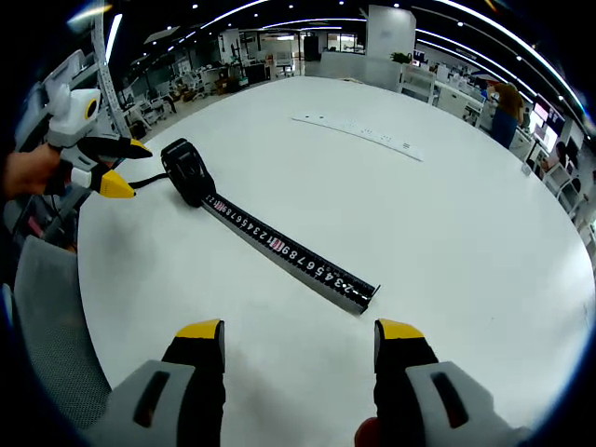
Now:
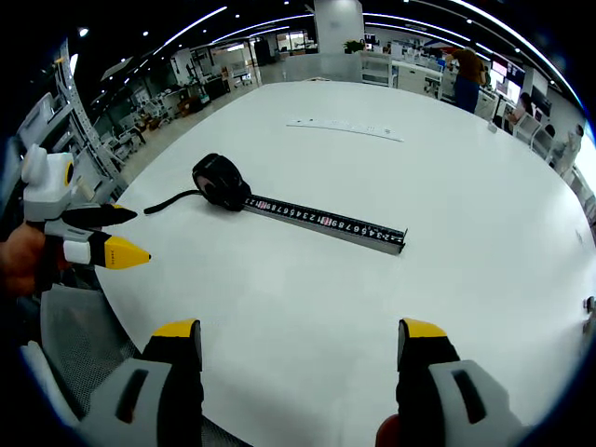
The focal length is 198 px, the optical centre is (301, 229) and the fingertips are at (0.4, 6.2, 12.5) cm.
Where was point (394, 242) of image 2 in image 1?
[356, 298]
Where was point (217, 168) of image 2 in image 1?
[178, 155]
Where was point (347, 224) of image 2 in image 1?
[301, 256]
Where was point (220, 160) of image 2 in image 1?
[184, 147]
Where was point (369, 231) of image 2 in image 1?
[326, 273]
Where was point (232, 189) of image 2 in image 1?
[189, 181]
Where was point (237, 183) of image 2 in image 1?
[196, 175]
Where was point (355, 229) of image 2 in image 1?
[309, 265]
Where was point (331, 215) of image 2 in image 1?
[284, 238]
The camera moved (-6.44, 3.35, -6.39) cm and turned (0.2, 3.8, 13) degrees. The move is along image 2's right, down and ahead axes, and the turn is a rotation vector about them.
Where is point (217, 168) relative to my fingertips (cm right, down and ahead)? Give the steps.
Same point in image 1: (178, 155)
Lens distortion: too large to triangulate
Depth ≈ 25.4 cm
Right of the camera ≈ -12.0 cm
Down from the camera ≈ -8.8 cm
Offset = (right, down, depth) - fingertips = (-12.0, -8.8, 25.4) - (0.4, 6.2, 12.5) = (-12.4, -15.0, 12.9) cm
If I closed now, would that point be between the fingertips? no
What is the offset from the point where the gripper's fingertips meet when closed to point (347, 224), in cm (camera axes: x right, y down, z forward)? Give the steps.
Same point in image 1: (301, 256)
Lens distortion: small
With the camera's turn undone = (301, 256) rotated by (-0.2, -3.8, -13) degrees = (294, 258)
Disparity in x = 294 - 347 = -53 px
Pixels from centre = 294 - 301 = -7 px
Depth = (focal length · move right - pixels from centre · move ahead) / disparity = (198 · (-6.44) - (-7) · (-6.39)) / (-53) = (-1275.12 - 44.73) / (-53) = -1319.85 / (-53) = 24.9 cm
Right of the camera ≈ 6.0 cm
Down from the camera ≈ -0.6 cm
Offset = (right, down, depth) - fingertips = (6.0, -0.6, 24.9) - (0.4, 6.2, 12.5) = (5.6, -6.8, 12.4) cm
If I closed now, would that point be between the fingertips? no
